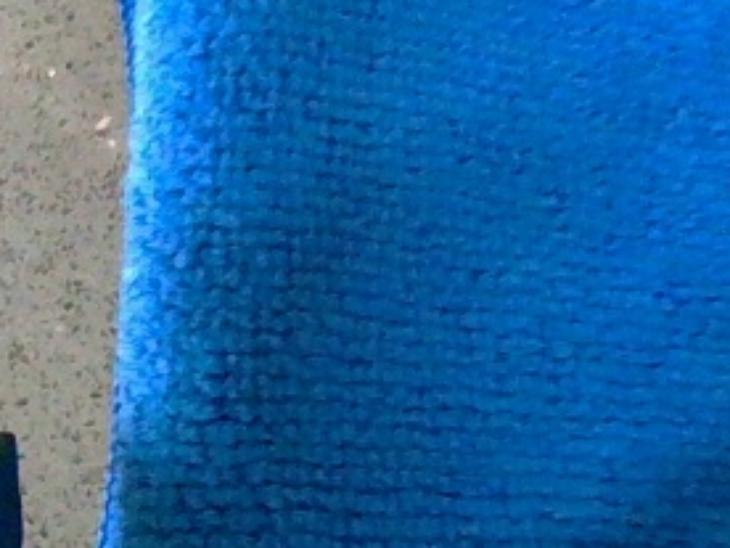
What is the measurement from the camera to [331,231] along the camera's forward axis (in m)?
0.10

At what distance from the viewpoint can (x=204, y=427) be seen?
96 mm

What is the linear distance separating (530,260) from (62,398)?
0.21 meters

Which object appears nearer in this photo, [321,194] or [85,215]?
[321,194]

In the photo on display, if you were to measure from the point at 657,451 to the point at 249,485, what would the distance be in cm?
4.3

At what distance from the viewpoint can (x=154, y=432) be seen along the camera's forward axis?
0.10 meters

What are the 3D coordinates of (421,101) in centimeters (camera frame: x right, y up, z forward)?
(0.6, 1.8, 11.3)

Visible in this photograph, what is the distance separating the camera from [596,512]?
105mm

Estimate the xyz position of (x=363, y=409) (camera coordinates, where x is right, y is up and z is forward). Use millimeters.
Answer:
(0, -13, 101)

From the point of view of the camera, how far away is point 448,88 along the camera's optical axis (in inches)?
4.52

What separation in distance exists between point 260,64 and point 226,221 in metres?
0.02

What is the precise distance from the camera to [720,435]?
112 millimetres

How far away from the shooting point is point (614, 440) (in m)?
0.11

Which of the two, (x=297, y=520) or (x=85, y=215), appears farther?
(x=85, y=215)

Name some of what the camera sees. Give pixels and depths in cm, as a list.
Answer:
- towel (501, 271): 11.0 cm

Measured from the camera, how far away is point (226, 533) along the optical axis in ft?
0.31

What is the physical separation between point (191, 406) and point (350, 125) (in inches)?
1.32

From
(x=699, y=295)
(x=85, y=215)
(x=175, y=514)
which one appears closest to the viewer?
(x=175, y=514)
